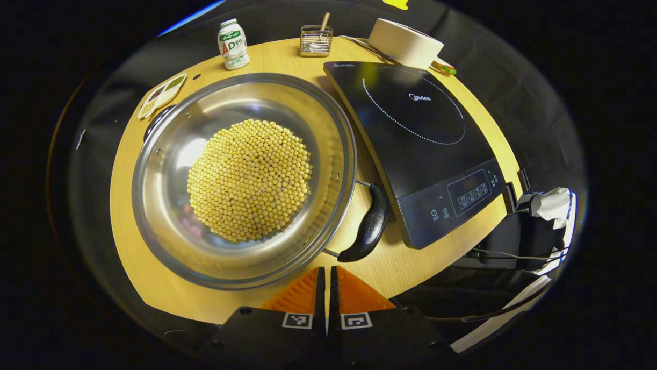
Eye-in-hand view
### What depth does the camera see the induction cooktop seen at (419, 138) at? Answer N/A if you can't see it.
195 millimetres

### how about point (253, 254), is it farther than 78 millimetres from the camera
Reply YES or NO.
YES

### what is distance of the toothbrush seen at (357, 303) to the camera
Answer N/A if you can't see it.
N/A

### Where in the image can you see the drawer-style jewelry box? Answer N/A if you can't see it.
N/A

